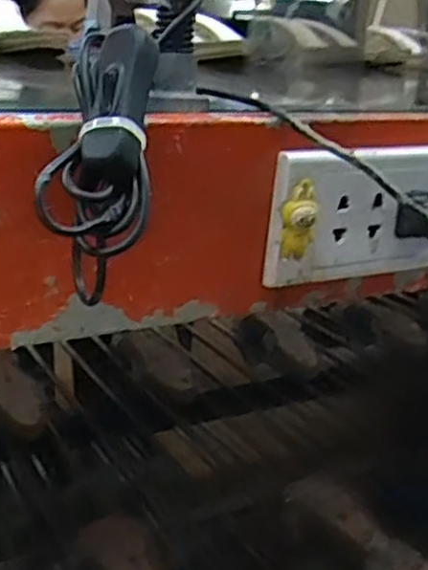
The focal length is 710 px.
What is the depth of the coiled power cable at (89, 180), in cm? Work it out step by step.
Opposite edges: (100, 29), (86, 306)
Real size: about 10.6 cm
Size in the image = sqrt((100 - 86)^2 + (306 - 29)^2) = 277 px
Depth = focal length * real size / size in the image = 710 * 10.6 / 277 = 27.2 cm
